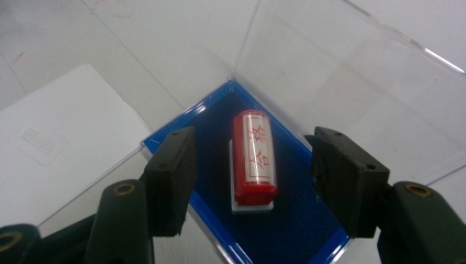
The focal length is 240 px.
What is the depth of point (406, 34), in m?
0.231
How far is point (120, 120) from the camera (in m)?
0.190
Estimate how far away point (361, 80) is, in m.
0.206
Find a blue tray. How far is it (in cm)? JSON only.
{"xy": [295, 234], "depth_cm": 14.0}
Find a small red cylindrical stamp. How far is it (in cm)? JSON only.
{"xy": [256, 189], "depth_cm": 11.1}
